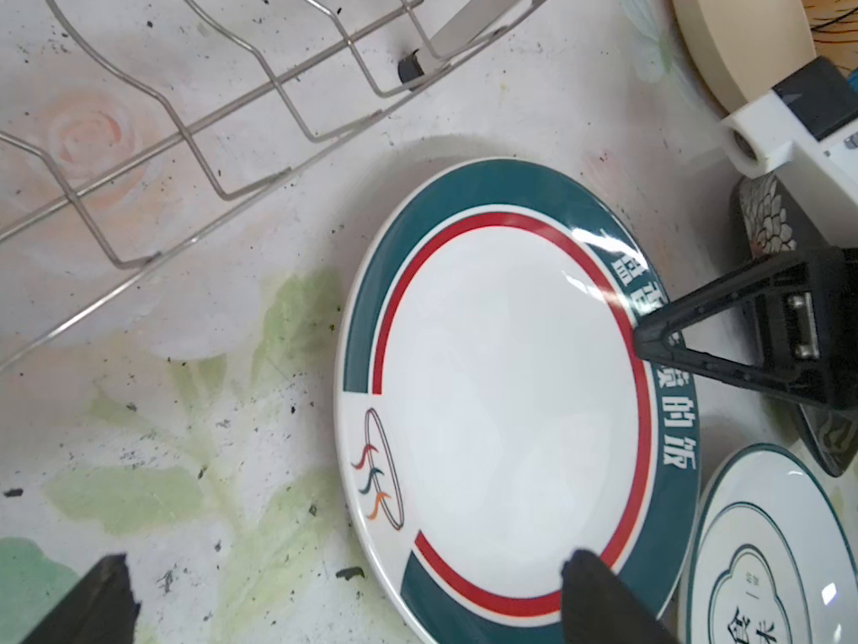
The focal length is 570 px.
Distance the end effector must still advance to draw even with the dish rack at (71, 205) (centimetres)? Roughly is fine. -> 11 centimetres
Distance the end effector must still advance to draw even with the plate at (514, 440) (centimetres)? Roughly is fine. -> 13 centimetres
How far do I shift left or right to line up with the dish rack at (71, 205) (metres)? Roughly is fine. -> 0.09 metres to the left
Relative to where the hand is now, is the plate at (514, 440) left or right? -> right
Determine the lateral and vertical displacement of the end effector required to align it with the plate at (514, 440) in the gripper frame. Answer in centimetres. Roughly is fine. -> 7 centimetres to the right / 9 centimetres down
